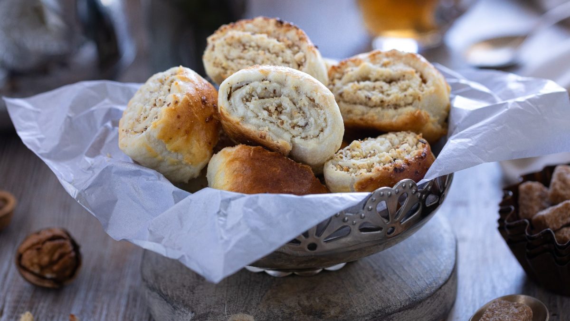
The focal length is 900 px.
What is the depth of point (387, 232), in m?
0.450
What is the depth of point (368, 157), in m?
0.465
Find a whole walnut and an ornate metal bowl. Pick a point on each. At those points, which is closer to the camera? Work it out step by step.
Whole walnut: pixel (49, 258), depth ≈ 52.2 cm
Ornate metal bowl: pixel (359, 228), depth ≈ 44.0 cm
Depths: 44.0 < 52.2
Closer to the camera: ornate metal bowl
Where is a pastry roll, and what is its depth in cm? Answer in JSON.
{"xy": [261, 48], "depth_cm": 50.1}
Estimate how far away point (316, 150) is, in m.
0.448
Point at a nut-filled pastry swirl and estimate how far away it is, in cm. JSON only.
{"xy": [281, 113], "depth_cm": 45.0}
